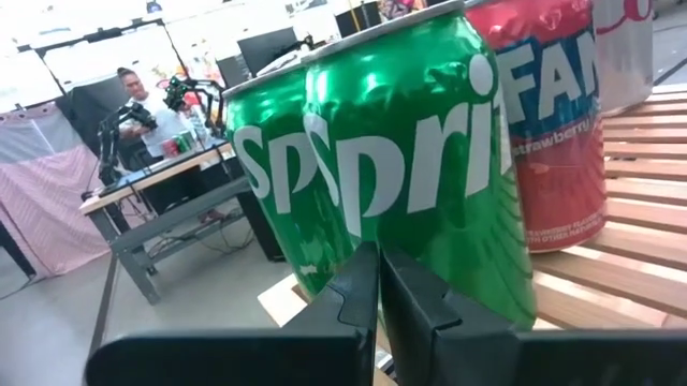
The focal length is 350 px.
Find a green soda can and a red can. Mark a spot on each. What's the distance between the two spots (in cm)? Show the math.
Green soda can: at (404, 119), depth ≈ 9.2 cm
Red can: at (538, 31), depth ≈ 12.8 cm
Offset across the image ≈ 7.0 cm
Depth offset = 12.8 − 9.2 = 3.6 cm
Total distance = √(offset across the image² + depth offset²) = √(7.0² + 3.6²) = 7.9 cm
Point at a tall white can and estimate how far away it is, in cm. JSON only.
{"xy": [624, 26], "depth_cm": 26.5}
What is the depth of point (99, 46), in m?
3.18
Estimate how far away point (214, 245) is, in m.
2.83
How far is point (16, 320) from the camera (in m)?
2.89
